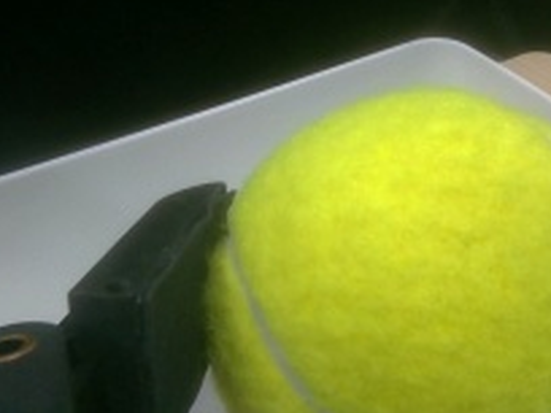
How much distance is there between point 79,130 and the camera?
50.19 inches

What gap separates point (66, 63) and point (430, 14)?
84.5cm

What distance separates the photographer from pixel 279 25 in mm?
1291

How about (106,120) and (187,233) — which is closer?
(187,233)

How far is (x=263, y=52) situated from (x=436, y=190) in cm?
129.8

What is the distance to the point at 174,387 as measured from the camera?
2.95 inches

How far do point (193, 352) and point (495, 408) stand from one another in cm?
4.0

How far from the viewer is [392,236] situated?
72mm

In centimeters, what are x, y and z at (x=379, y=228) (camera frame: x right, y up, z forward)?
(1.3, -0.3, 7.2)

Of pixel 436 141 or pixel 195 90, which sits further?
pixel 195 90

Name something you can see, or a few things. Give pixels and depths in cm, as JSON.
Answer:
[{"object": "ball", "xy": [430, 290], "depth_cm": 7.1}, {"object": "bin", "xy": [66, 214], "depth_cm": 26.4}]

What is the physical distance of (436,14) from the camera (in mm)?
1421

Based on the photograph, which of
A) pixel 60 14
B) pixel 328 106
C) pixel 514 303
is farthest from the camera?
pixel 60 14

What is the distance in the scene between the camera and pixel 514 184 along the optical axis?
0.241ft

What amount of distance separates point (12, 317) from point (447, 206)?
245mm

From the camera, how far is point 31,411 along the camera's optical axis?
5.5cm

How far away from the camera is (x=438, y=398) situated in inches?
2.83

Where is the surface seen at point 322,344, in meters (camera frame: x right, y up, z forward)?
(0.006, -0.017, 0.075)
